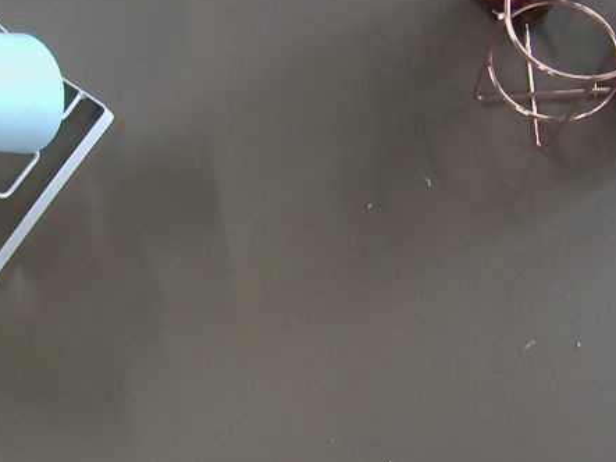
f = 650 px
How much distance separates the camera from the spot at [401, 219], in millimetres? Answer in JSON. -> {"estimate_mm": 466}
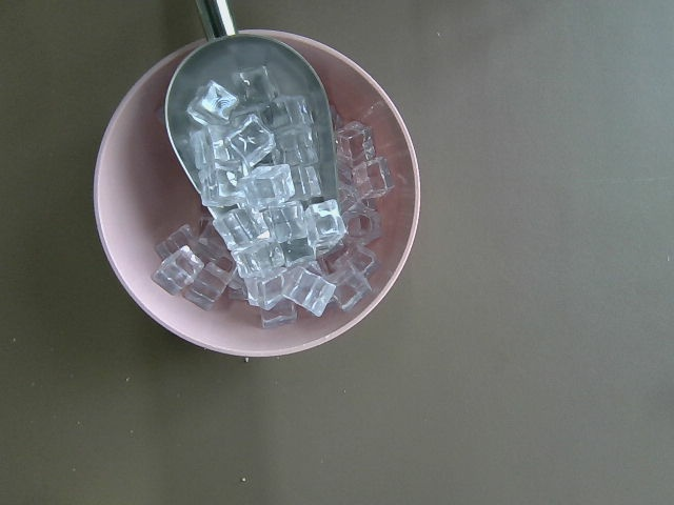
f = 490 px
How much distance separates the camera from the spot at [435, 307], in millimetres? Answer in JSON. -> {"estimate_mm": 395}
